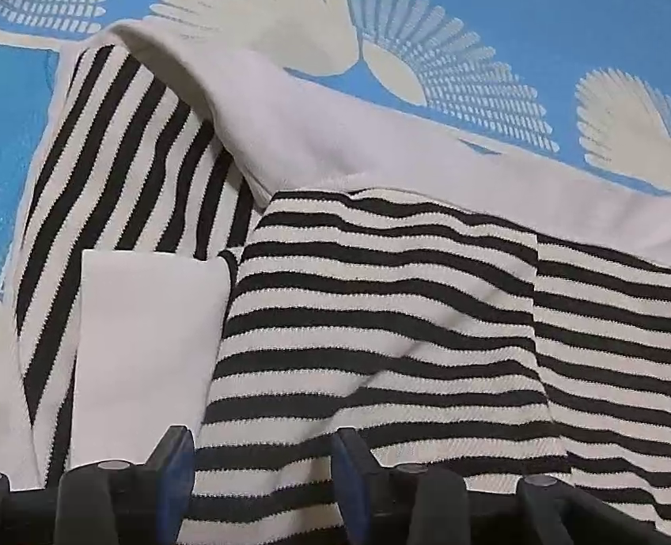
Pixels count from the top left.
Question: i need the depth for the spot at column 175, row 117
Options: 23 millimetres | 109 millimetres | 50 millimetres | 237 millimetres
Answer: 237 millimetres

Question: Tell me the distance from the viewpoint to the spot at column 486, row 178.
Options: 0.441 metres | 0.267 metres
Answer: 0.267 metres

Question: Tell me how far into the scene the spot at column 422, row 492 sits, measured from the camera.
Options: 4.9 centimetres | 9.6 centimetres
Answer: 9.6 centimetres

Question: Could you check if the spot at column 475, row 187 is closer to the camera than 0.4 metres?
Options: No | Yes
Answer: Yes

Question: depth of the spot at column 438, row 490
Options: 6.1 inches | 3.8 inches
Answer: 3.8 inches

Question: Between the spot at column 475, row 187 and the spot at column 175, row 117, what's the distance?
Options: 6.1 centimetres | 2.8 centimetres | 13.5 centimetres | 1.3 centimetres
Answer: 13.5 centimetres

